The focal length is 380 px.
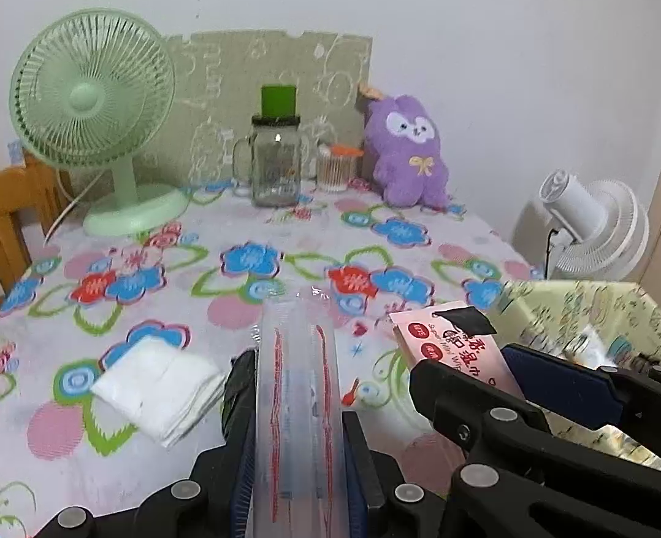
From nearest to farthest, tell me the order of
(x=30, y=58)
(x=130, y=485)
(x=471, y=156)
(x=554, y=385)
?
1. (x=554, y=385)
2. (x=130, y=485)
3. (x=30, y=58)
4. (x=471, y=156)

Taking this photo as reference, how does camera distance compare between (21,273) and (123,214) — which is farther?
(21,273)

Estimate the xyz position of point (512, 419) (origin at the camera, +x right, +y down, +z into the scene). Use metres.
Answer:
(0.044, 0.033, 0.076)

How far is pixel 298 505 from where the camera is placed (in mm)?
80

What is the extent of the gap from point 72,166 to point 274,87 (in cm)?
29.7

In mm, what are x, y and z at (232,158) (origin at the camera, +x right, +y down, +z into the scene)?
(-175, -206, 659)

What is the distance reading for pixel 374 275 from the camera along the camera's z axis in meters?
0.434

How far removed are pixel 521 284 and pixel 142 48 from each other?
452 millimetres

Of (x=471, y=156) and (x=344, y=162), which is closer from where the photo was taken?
(x=344, y=162)

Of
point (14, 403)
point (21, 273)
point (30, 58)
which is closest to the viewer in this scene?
point (14, 403)

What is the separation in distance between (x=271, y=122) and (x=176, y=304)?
0.982 ft

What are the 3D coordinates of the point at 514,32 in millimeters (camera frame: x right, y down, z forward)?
(409, -527, 634)

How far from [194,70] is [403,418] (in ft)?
2.009

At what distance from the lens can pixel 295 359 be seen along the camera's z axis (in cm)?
11.2

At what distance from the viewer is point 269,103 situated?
50.7 cm

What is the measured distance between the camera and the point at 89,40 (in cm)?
30.9

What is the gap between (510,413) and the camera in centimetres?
8.0

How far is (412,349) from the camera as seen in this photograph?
0.428 feet

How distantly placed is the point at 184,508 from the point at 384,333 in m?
0.298

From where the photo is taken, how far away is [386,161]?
61.4 cm

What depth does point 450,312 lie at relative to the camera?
5.84 inches

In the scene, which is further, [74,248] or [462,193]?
[462,193]

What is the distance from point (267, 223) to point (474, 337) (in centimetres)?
42.7
